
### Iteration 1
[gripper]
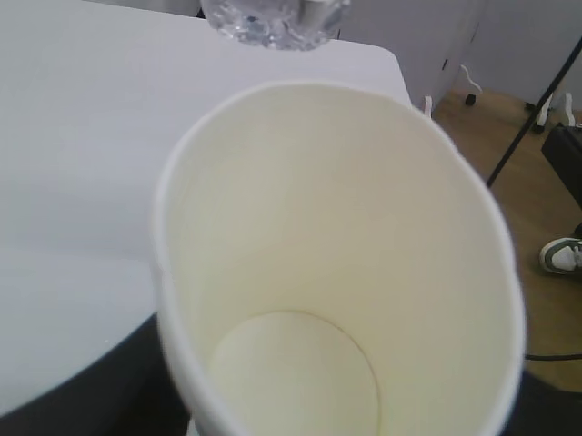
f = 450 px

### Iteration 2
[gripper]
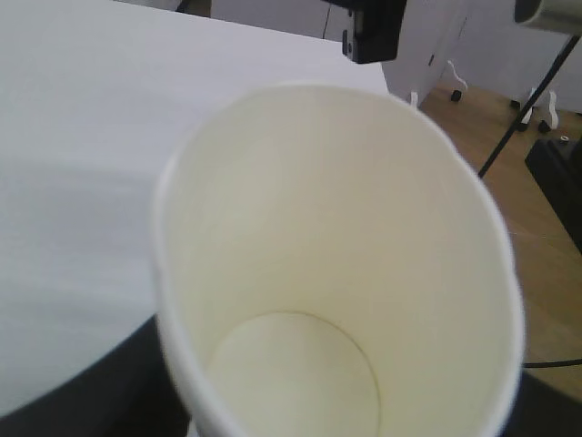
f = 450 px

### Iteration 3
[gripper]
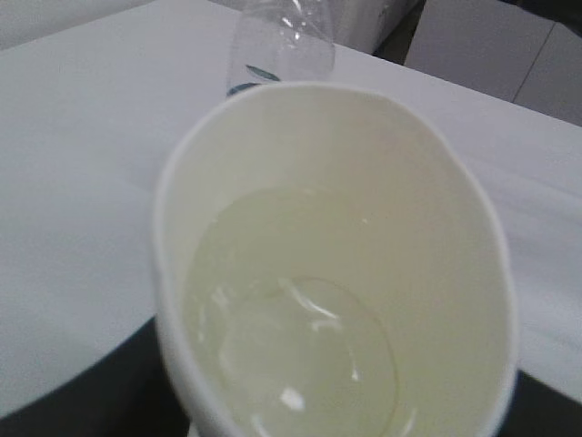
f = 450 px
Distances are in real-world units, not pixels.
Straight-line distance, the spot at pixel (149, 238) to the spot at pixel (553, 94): 1405 millimetres.
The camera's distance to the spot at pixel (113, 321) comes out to 213 millimetres.
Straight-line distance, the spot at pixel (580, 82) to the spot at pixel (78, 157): 1407 millimetres.
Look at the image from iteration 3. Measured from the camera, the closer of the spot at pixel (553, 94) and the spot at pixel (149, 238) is the spot at pixel (149, 238).
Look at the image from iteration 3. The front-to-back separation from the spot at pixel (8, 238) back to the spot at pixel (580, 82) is 1039 millimetres.
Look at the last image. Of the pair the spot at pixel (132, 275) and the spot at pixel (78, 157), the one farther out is the spot at pixel (78, 157).
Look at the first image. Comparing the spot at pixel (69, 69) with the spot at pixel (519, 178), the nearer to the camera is the spot at pixel (69, 69).
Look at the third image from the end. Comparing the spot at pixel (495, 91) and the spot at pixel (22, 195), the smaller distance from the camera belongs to the spot at pixel (22, 195).
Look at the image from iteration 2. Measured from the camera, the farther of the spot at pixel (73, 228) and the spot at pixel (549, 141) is the spot at pixel (549, 141).
